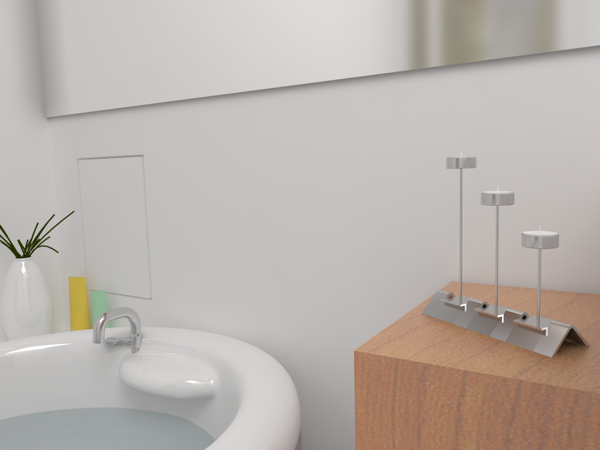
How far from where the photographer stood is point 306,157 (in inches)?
37.2

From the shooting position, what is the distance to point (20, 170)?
50.3 inches

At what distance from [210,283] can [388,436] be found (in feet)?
2.15

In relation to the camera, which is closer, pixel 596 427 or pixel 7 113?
pixel 596 427

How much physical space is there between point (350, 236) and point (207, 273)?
1.16 feet

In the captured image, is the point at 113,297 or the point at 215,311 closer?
the point at 215,311

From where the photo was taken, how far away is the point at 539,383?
0.43m

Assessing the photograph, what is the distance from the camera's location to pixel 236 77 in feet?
3.27

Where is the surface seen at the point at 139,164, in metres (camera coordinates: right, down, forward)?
(-0.36, -0.14, 1.18)

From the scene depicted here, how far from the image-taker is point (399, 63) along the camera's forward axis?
83 cm

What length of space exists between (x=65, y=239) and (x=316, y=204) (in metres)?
0.76

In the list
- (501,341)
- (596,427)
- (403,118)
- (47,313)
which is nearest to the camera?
(596,427)

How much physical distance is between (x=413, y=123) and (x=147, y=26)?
2.07 ft

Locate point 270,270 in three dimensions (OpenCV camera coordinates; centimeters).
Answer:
(-6, 9, 101)

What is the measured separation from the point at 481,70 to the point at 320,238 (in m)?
0.39

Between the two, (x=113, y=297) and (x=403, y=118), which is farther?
(x=113, y=297)

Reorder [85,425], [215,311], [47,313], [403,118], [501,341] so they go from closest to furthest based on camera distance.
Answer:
[501,341], [403,118], [85,425], [215,311], [47,313]

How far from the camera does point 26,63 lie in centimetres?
128

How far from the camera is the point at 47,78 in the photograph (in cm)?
131

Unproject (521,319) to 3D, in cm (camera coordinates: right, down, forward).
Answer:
(23, 10, 54)

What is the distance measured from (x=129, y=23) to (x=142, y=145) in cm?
26

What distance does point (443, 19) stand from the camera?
30.9 inches

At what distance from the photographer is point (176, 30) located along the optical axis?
3.49 feet
